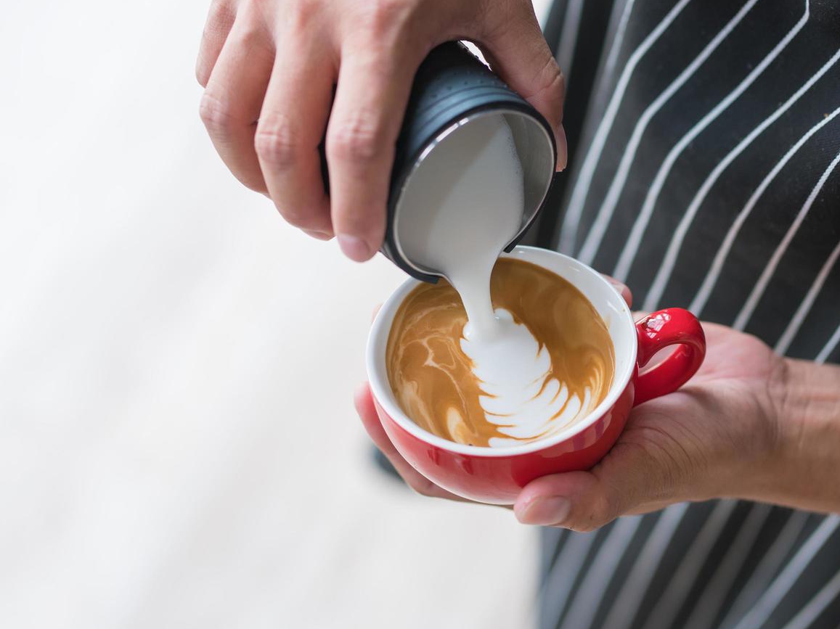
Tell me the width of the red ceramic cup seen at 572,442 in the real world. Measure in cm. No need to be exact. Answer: Probably around 8 cm.
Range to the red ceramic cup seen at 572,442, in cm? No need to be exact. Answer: 49 cm from the camera.
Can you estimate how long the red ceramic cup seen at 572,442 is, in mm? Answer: Roughly 123 mm at its longest.
